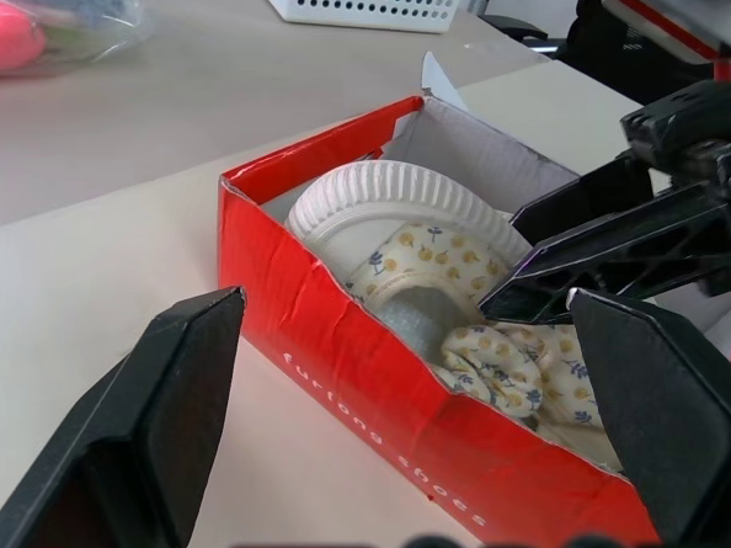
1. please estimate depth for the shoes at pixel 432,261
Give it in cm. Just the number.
18.0
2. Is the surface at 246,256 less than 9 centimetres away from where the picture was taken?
no
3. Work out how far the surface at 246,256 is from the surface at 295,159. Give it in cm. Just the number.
4.9
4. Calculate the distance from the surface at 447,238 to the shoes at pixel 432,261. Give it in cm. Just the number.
1.1
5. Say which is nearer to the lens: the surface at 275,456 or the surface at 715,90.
surface at 715,90
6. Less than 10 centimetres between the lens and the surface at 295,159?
no
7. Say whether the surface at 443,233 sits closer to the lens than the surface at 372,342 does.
no
